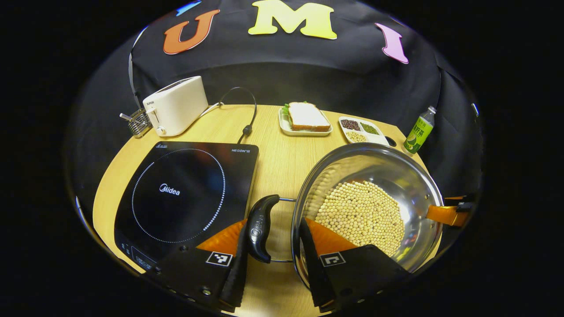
[INFO] range to the surface at (333, 116): 17.8 inches.
[INFO] depth of the surface at (215, 196): 6.8 inches.
[INFO] depth of the surface at (367, 181): 8.2 inches.
[INFO] the surface at (328, 150)–the surface at (340, 254) distance: 11.1 inches.
[INFO] excess range of the surface at (376, 121) relative to the surface at (340, 254): 15.7 inches.
